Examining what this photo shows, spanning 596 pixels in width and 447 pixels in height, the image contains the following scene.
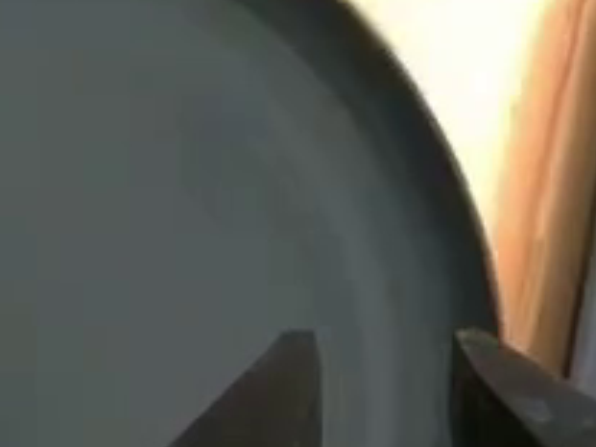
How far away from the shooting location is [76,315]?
215 millimetres

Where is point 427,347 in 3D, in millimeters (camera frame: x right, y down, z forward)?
(39, 37, 278)

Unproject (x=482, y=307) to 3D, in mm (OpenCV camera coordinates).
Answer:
(55, 25, 279)

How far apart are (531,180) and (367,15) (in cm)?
8.3

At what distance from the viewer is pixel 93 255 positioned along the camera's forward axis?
0.220 metres

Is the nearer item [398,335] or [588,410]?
[588,410]

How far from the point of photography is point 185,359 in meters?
0.230

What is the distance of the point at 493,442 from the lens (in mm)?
86

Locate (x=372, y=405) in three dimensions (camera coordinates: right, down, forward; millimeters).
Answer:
(21, 51, 266)

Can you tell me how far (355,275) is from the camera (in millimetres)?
267

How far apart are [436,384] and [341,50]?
0.337 feet

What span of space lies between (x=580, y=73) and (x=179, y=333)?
0.631ft

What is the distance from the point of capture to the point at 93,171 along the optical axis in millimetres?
224

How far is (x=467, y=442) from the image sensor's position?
0.095m

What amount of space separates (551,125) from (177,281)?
16.2 cm

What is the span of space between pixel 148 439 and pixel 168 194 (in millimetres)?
59

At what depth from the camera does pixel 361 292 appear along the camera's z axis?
26.8 centimetres

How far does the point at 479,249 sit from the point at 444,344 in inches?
1.19

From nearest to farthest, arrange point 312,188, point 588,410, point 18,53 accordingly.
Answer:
point 588,410, point 18,53, point 312,188

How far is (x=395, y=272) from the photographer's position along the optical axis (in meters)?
0.275

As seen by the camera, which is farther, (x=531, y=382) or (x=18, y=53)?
(x=18, y=53)

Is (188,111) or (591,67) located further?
(591,67)

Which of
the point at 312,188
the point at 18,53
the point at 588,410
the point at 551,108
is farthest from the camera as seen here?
the point at 551,108
